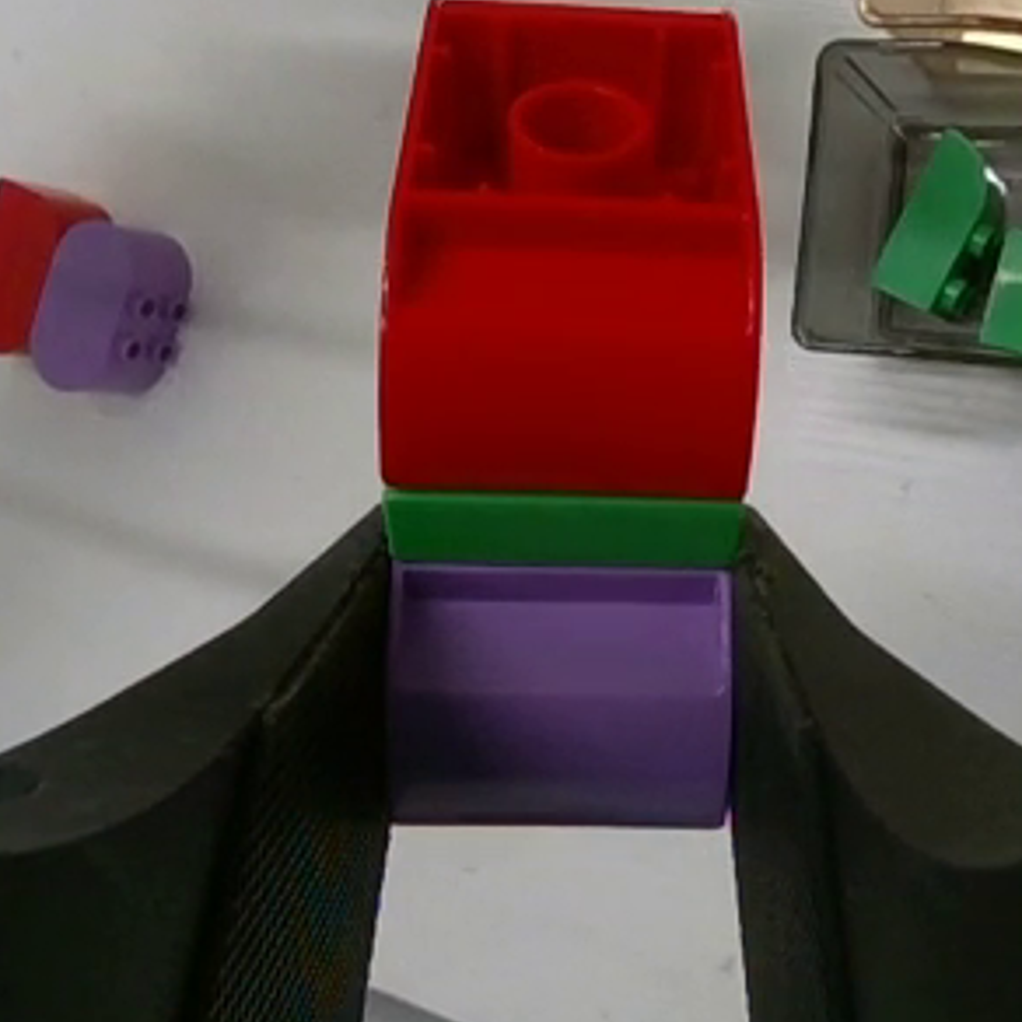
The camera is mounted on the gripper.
Toward the purple lego at pixel (117, 292): does the purple block at pixel (551, 694) go closer to the camera or farther from the camera? Answer in JSON. -> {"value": "farther"}
in this photo, which way does the green brick at pixel (512, 530) have to slide to end up at the purple lego at pixel (117, 292): right or left? Answer in JSON. -> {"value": "left"}
Is the purple lego at pixel (117, 292) a place that the green brick at pixel (512, 530) reaches by moving closer to the camera or farther from the camera? Answer in JSON. -> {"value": "farther"}
